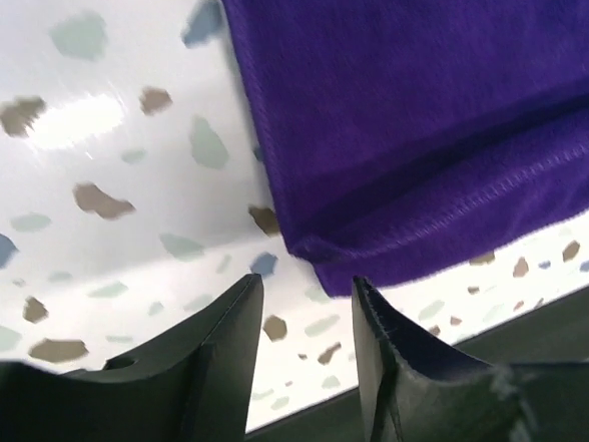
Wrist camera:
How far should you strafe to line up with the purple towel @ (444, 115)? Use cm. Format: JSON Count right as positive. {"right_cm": 5.7}
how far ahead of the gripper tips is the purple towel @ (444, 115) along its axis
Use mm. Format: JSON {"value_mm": 56}
